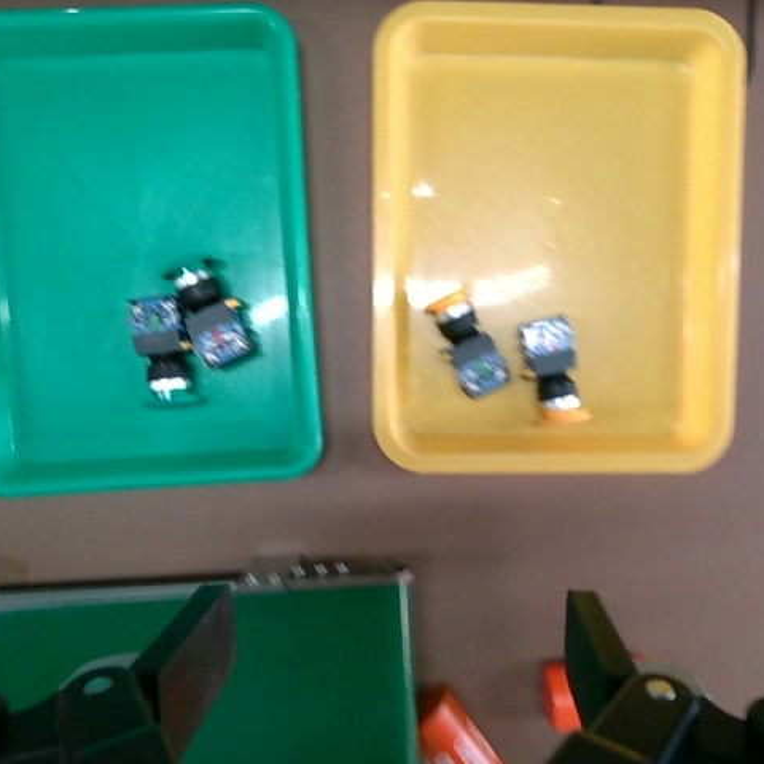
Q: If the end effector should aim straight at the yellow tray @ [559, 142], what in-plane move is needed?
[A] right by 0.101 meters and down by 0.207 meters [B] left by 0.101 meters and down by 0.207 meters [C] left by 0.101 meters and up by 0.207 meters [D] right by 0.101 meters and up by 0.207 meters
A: D
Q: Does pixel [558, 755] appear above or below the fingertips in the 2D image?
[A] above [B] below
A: B
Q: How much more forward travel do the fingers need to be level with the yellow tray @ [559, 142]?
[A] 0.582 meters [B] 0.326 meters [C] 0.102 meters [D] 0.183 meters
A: B
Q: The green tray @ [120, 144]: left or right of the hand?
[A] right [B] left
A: B
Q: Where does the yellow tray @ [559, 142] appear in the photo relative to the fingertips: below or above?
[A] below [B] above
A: B
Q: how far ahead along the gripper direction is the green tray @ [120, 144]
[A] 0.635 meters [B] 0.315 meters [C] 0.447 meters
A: B
